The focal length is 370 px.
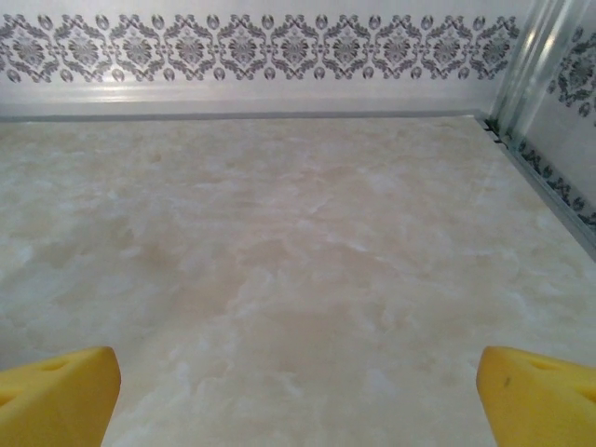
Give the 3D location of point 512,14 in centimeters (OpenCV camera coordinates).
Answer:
(24.2, -24.1, 40.9)

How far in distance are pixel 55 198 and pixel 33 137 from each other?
0.131 metres

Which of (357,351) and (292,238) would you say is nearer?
(357,351)

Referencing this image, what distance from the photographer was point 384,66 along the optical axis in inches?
17.30

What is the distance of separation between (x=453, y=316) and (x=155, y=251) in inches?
8.69

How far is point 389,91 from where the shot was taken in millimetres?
460

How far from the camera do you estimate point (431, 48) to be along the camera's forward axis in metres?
0.429

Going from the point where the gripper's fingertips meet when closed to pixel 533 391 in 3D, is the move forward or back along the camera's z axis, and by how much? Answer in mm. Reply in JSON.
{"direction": "back", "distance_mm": 20}

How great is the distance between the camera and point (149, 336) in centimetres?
22.9

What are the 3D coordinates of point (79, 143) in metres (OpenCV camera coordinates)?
(-0.238, -0.091, 0.395)

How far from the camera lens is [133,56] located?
0.415 m

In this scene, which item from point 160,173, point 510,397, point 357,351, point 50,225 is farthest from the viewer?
point 160,173

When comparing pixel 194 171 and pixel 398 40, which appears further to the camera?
pixel 398 40

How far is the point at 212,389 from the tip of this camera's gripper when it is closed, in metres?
0.136

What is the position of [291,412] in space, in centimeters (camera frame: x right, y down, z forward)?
(-0.3, 10.0, 19.8)

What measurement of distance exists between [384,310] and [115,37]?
404 millimetres

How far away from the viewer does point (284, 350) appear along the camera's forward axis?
22.5 cm

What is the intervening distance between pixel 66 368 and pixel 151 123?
40.5 centimetres

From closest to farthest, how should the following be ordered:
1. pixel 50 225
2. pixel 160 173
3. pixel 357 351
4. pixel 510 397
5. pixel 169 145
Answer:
1. pixel 510 397
2. pixel 357 351
3. pixel 50 225
4. pixel 160 173
5. pixel 169 145

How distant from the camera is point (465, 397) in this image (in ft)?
0.673

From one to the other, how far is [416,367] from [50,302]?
0.243 m

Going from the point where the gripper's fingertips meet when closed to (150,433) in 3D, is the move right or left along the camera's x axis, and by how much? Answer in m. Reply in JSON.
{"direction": "left", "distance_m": 0.078}

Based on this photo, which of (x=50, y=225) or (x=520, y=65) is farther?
(x=520, y=65)

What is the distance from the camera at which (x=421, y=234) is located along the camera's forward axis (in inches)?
11.86

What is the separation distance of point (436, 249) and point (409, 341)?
3.52 inches

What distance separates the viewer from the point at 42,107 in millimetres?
445

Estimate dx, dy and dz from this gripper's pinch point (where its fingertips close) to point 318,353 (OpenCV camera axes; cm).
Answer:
(1.2, 4.2, 13.0)
